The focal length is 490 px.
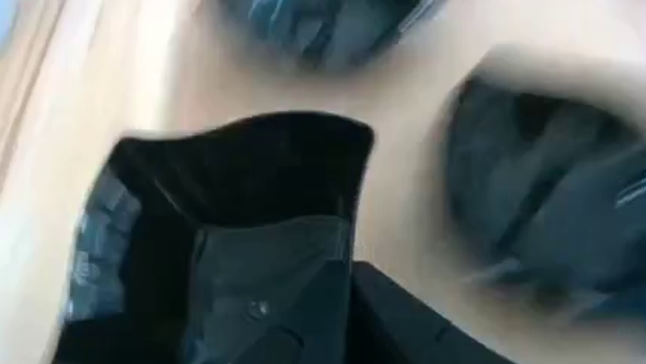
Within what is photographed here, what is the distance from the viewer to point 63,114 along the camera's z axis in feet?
0.796

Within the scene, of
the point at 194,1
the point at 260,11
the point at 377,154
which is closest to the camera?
the point at 377,154

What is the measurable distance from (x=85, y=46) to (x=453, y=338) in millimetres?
267

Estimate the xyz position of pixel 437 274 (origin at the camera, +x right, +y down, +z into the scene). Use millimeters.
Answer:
(42, 34, 179)

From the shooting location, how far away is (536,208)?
0.169m

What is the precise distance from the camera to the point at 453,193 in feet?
0.604

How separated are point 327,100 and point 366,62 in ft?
0.095

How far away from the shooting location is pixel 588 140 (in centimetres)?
17.3

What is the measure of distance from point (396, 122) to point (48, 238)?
158 millimetres

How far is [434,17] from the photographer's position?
250 mm

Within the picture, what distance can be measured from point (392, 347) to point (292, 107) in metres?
0.170

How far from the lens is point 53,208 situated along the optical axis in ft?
0.699

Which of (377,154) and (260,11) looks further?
(260,11)

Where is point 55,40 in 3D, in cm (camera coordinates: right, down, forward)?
(-15.1, -8.0, 27.4)

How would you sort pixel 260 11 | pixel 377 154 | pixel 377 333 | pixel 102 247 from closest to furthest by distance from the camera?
1. pixel 377 333
2. pixel 102 247
3. pixel 377 154
4. pixel 260 11

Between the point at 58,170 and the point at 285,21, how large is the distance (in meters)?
0.125

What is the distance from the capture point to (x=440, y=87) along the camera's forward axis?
0.225 metres

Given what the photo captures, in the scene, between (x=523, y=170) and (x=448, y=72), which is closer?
(x=523, y=170)

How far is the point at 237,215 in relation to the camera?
0.165 meters

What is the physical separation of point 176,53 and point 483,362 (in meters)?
0.234

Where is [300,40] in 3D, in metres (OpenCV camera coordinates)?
(-0.011, -0.064, 0.227)

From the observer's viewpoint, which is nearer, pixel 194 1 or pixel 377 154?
pixel 377 154

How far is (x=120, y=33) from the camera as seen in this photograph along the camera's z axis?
0.270m
